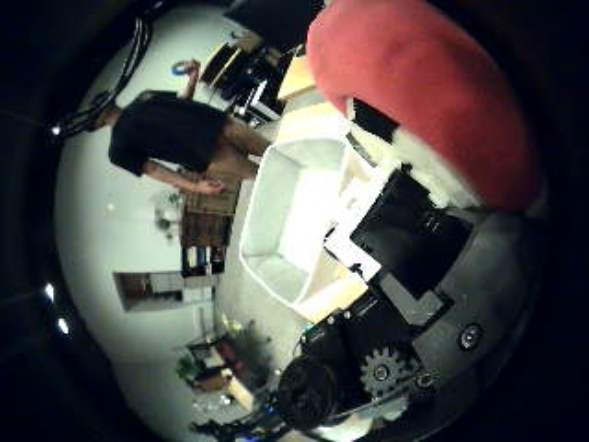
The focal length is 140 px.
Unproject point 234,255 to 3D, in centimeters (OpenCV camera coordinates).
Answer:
(-97.9, 64.1, 220.6)

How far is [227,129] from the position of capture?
676 millimetres

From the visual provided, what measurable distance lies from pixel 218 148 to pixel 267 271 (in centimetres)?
73.0

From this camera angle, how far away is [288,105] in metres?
1.703

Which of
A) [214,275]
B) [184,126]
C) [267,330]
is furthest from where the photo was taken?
[214,275]

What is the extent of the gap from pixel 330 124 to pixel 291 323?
5.899 feet

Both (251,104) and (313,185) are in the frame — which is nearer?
(313,185)

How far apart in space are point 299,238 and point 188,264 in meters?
2.484

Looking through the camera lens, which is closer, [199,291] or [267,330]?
[267,330]

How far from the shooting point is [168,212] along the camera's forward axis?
163.4 cm

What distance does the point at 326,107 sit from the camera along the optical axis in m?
0.429

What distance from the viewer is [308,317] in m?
0.404

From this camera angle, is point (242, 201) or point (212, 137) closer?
point (212, 137)

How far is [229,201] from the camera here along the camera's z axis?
7.063 feet

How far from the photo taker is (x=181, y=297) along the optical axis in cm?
219.2

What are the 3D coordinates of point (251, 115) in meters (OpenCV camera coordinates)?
(-0.677, -1.663, 1.903)

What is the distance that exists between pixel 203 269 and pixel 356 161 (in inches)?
111.75

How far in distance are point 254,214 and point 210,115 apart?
665 mm

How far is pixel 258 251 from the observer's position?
0.433 metres

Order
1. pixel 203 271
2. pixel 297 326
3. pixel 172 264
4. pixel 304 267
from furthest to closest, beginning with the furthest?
pixel 203 271 → pixel 172 264 → pixel 297 326 → pixel 304 267

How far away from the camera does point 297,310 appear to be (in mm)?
436

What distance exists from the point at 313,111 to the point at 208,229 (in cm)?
224.8

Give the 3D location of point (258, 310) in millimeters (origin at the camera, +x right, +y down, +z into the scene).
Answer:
(-486, 1326, 1724)
